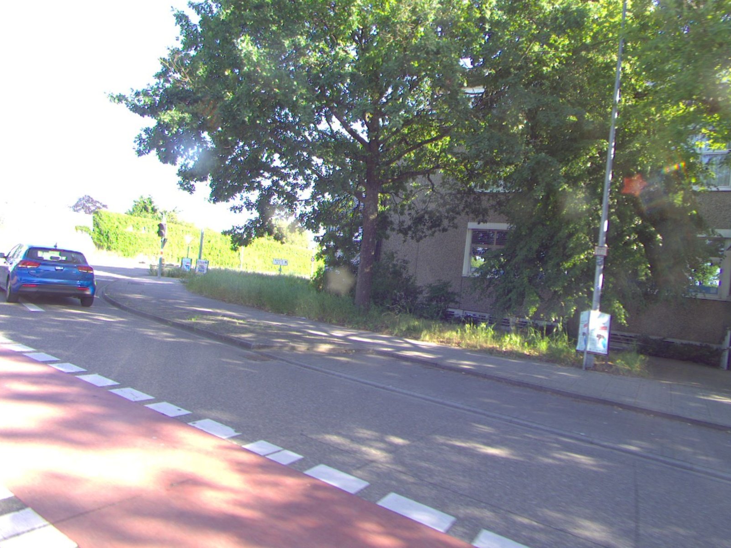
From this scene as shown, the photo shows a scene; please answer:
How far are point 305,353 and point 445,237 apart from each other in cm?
1378

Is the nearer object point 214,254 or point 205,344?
point 205,344

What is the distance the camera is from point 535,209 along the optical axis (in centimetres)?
1207

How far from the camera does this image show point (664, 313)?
16.0 m

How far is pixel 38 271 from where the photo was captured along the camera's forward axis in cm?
1095

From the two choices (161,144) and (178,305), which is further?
(178,305)

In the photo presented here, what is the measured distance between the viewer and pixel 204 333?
31.9ft

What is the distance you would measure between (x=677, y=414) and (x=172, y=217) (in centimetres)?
7445

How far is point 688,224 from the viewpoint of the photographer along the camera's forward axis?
38.2 feet

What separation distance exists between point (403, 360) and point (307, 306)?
5.76m

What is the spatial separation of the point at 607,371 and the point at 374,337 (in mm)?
5279

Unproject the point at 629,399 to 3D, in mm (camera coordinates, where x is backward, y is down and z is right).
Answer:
(-7153, 1995, 4371)

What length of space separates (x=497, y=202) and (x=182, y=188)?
11098 millimetres

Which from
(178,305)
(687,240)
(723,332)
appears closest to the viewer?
(687,240)

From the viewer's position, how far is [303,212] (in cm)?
1746

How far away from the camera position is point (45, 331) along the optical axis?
825 centimetres

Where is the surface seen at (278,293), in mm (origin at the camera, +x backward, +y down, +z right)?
(-16059, 683, -3058)

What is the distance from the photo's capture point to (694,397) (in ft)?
24.9

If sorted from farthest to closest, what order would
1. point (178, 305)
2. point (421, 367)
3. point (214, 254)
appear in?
point (214, 254)
point (178, 305)
point (421, 367)

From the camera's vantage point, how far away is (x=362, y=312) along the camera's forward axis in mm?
13538

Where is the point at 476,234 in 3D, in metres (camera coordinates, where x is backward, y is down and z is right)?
(-22.17, -1.88, 5.56)

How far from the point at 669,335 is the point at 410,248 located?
11.5 m

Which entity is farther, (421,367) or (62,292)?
(62,292)
